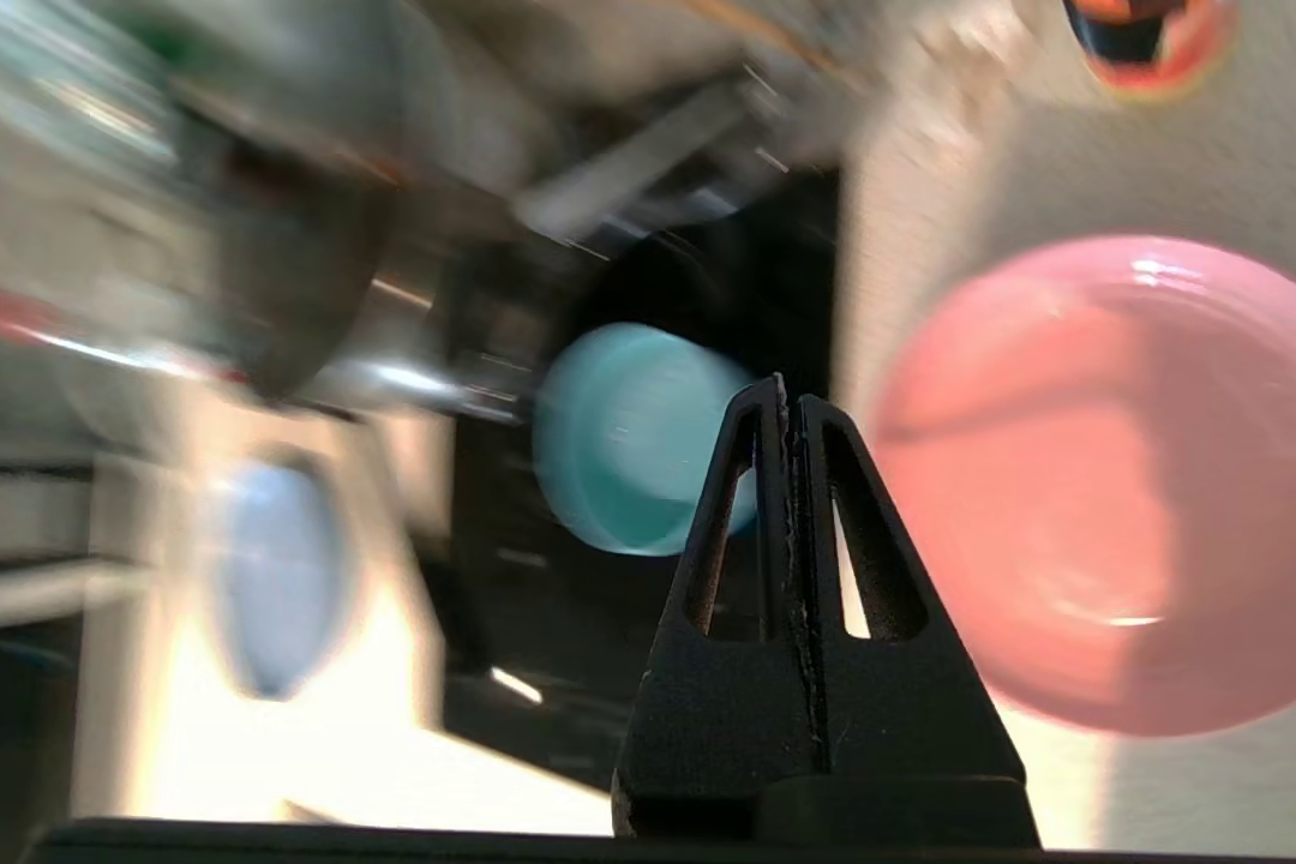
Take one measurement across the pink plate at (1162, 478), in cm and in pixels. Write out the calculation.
True span: about 19.2 cm
Endpoints: (1049, 248), (1276, 709)
Span in pixels = sqrt((1276 - 1049)^2 + (709 - 248)^2) = 514 px
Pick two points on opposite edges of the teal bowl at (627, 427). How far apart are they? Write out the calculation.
True span: about 11.9 cm
Endpoints: (583, 539), (666, 332)
Span in pixels = sqrt((666 - 583)^2 + (539 - 332)^2) = 223 px
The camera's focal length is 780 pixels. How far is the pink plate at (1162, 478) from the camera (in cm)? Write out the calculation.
Distance from the camera = focal length * true span / span in pixels = 780 * 19.2 / 514 = 29.1 cm
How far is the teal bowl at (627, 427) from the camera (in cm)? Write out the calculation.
Distance from the camera = focal length * true span / span in pixels = 780 * 11.9 / 223 = 41.6 cm
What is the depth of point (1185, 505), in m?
0.308
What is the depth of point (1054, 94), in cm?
33.6
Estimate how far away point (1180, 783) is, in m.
0.305
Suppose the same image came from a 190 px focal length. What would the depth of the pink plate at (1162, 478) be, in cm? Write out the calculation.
Distance from the camera = focal length * true span / span in pixels = 190 * 19.2 / 514 = 7.1 cm
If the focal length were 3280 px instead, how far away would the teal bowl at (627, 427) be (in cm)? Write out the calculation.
Distance from the camera = focal length * true span / span in pixels = 3280 * 11.9 / 223 = 175.0 cm
